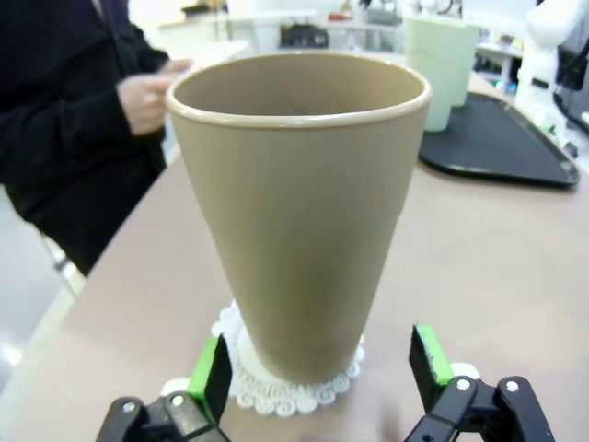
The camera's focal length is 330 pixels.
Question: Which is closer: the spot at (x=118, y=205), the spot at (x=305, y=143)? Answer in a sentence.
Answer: The spot at (x=305, y=143) is the nearer one.

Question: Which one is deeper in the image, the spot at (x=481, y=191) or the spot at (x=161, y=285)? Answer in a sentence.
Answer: The spot at (x=481, y=191) is the farther one.

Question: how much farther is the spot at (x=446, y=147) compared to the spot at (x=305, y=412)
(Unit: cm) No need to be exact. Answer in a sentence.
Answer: The gap is 23 centimetres.

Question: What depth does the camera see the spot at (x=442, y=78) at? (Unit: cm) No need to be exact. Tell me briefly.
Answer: Close to 38 centimetres.

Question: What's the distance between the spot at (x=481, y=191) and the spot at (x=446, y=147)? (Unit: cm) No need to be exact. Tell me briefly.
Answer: Roughly 10 centimetres.

